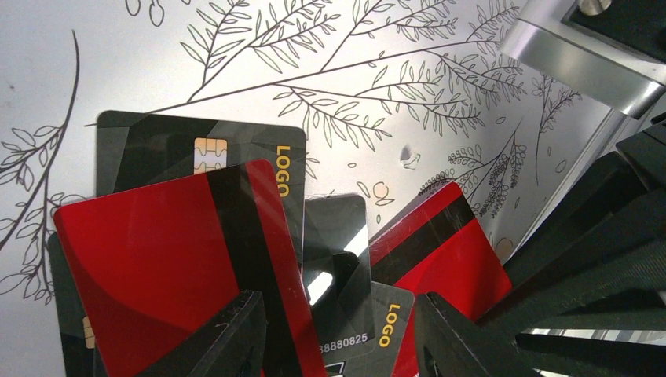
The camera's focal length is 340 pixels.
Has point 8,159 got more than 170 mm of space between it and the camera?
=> No.
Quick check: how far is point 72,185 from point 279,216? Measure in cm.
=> 5.2 cm.
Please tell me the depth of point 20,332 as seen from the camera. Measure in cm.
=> 7.9 cm.
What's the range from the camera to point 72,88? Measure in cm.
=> 8.0 cm.
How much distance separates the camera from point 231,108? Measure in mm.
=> 96 mm.
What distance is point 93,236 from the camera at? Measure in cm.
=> 8.2 cm.
